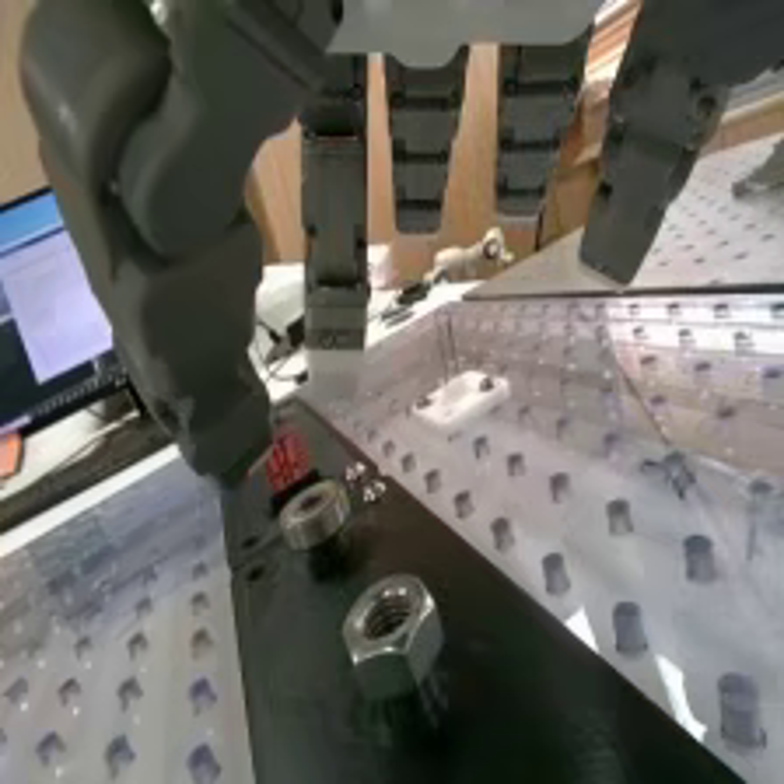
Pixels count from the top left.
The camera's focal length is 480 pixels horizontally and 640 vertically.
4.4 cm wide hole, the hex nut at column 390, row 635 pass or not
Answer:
yes
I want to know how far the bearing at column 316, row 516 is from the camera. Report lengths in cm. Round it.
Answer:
15 cm
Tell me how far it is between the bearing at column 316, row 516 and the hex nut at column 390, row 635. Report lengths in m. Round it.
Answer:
0.06 m
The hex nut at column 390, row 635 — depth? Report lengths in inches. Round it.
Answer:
4 in
